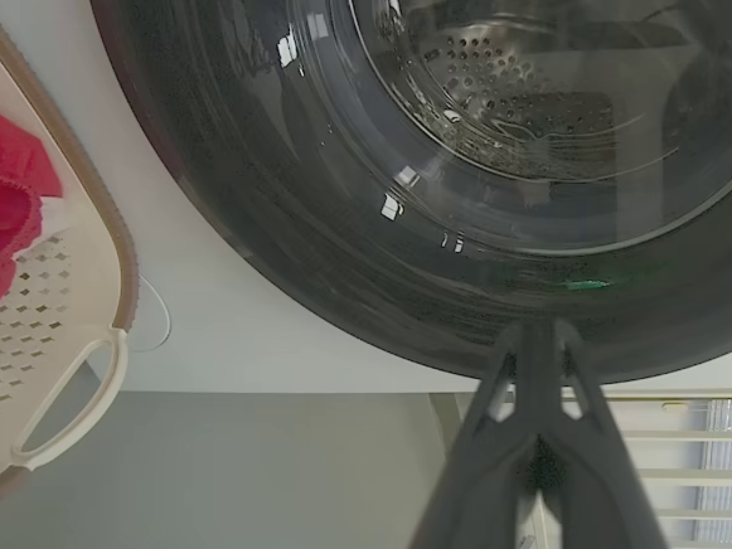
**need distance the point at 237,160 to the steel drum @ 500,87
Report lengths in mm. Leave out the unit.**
168

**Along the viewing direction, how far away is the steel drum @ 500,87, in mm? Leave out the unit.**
388

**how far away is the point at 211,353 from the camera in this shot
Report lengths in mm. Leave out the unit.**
567

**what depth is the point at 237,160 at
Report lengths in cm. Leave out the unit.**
39.2

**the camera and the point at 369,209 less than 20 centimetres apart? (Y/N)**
N.

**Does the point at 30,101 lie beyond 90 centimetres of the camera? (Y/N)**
N.

